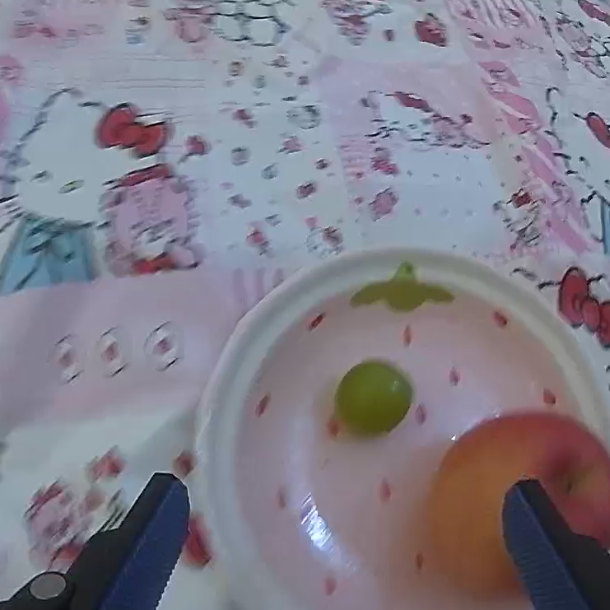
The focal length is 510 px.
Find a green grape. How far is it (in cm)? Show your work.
Pixel: (371, 395)
Edge pixels: (343, 427), (400, 370)
Size in pixels = sqrt((400 - 343)**2 + (427 - 370)**2) = 81 px
Real size ~ 3.4 cm
Depth = focal length * real size / size in pixels = 510 * 3.4 / 81 = 21.4 cm
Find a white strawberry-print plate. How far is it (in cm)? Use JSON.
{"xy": [258, 351], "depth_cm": 20.8}
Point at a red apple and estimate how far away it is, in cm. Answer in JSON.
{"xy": [561, 455], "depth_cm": 17.2}
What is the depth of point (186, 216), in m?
0.220
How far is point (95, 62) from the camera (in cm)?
24.4
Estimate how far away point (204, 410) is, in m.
0.190
